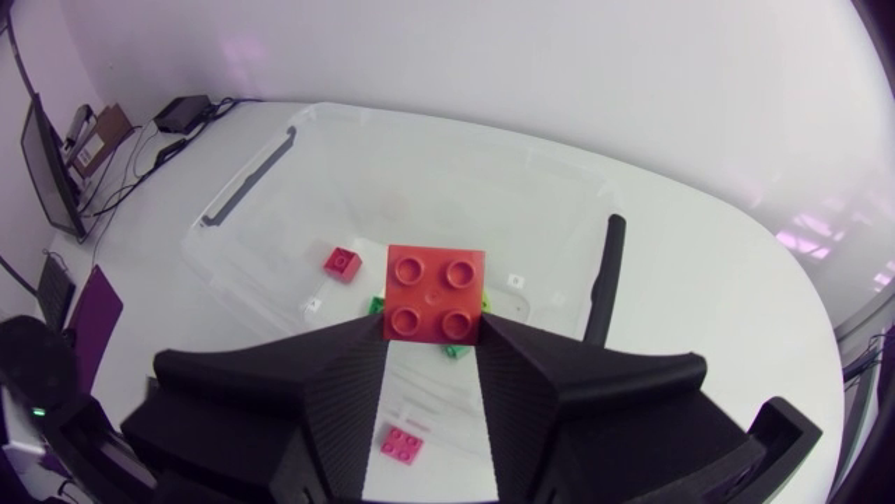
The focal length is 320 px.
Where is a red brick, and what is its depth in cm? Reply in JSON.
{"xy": [435, 293], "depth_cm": 10.1}
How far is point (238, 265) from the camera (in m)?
0.242
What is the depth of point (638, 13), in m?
0.270
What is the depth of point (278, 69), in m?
0.577
